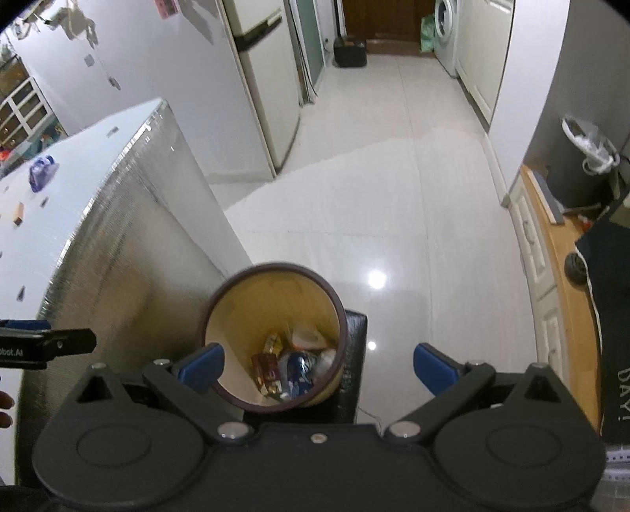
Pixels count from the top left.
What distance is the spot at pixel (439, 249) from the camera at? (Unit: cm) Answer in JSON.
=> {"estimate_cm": 104.6}
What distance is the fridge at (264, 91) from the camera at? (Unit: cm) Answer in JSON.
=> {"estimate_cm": 101.1}
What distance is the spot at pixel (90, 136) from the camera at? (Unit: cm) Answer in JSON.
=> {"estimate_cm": 42.9}
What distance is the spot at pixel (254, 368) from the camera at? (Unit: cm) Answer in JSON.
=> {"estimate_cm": 59.3}
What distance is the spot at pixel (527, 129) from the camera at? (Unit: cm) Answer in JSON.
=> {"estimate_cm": 80.5}
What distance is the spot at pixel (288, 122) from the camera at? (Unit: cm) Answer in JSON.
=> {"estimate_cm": 135.8}
